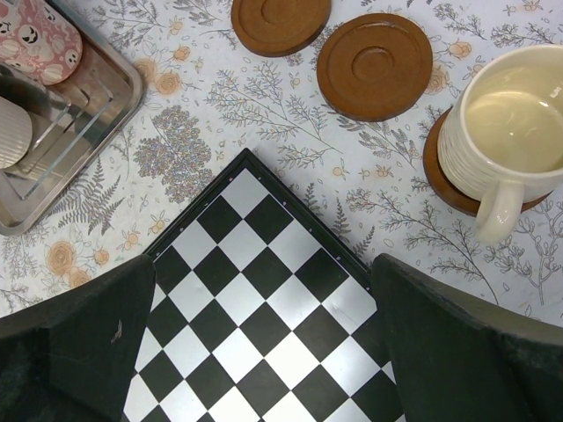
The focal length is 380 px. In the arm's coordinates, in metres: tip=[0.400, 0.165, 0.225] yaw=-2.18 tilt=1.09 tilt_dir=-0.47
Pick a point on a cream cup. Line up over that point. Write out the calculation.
Cream cup: pixel (535, 123)
Going straight down, the gripper lands at: (326, 277)
Error right in the image ≈ 0.178 m
Error up in the image ≈ 0.123 m
Image right, in the arm's axes = (cos(yaw), sin(yaw)) = (cos(-2.18), sin(-2.18)) = (-0.572, -0.820)
Image up, in the arm's axes = (-sin(yaw), cos(yaw)) = (0.820, -0.572)
Move = error right × image right + error up × image up = 0.178 × (-0.572, -0.820) + 0.123 × (0.820, -0.572) = (-0.001, -0.216) m
Target = tip + move = (0.400, 0.165) + (-0.001, -0.216) = (0.399, -0.051) m
Distance to move = √((-0.001)² + (-0.216)²) = 0.216 m
Lined up before the move (within 0.02 m)? 0.216 ≥ 0.02, so no
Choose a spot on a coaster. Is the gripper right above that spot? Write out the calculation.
Coaster: pixel (448, 188)
Going straight down, the gripper lands at: (326, 277)
Error right in the image ≈ 0.107 m
Error up in the image ≈ 0.075 m
Image right, in the arm's axes = (cos(yaw), sin(yaw)) = (cos(-2.18), sin(-2.18)) = (-0.572, -0.820)
Image up, in the arm's axes = (-sin(yaw), cos(yaw)) = (0.820, -0.572)
Move = error right × image right + error up × image up = 0.107 × (-0.572, -0.820) + 0.075 × (0.820, -0.572) = (0.000, -0.131) m
Target = tip + move = (0.400, 0.165) + (0.000, -0.131) = (0.400, 0.034) m
Distance to move = √(0.000² + (-0.131)²) = 0.131 m
Lined up (within 0.02 m)? 0.131 ≥ 0.02, so no
